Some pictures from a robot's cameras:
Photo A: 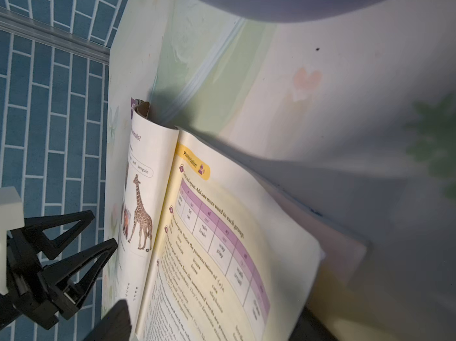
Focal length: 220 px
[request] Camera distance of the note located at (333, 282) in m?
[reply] 0.099 m
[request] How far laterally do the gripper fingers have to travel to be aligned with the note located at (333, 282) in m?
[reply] right by 0.059 m
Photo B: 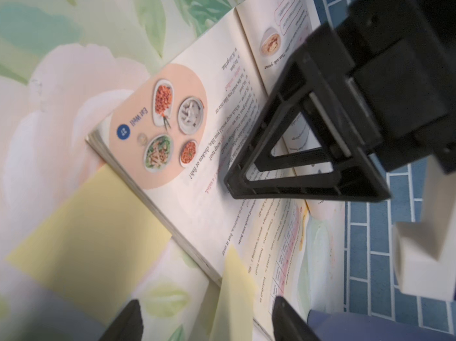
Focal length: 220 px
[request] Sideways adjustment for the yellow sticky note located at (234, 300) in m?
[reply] right by 0.024 m
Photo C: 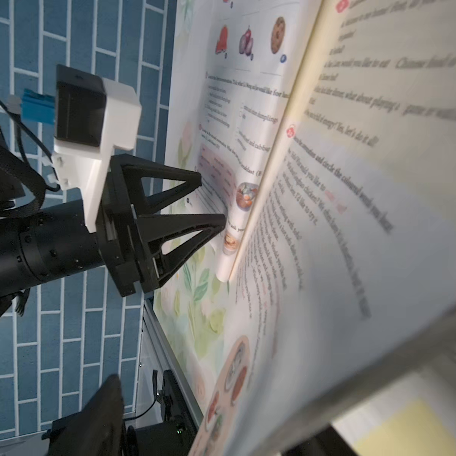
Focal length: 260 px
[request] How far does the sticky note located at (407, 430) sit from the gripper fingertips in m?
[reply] 0.087 m
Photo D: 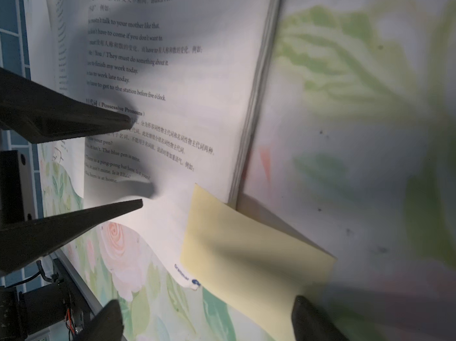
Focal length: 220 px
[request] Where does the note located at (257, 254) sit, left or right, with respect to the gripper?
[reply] right
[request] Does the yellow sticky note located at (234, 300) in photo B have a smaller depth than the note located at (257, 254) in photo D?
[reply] nope
